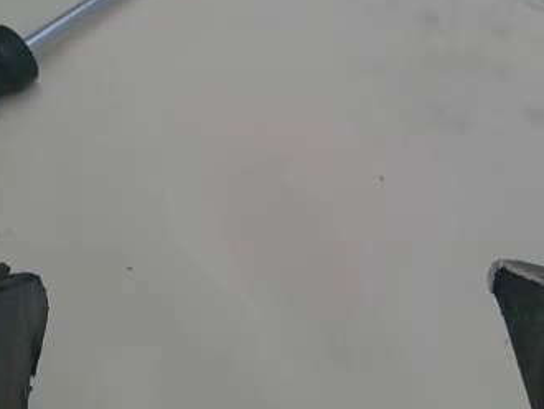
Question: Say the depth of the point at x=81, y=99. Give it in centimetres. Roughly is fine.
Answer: roughly 20 centimetres

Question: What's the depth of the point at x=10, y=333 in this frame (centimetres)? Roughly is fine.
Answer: roughly 8 centimetres

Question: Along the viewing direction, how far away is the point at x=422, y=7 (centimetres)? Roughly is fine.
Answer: roughly 23 centimetres

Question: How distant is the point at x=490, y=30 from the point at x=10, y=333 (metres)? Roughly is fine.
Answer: roughly 0.20 metres

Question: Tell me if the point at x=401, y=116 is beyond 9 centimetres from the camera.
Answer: yes

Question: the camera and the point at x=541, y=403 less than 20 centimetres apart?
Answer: yes

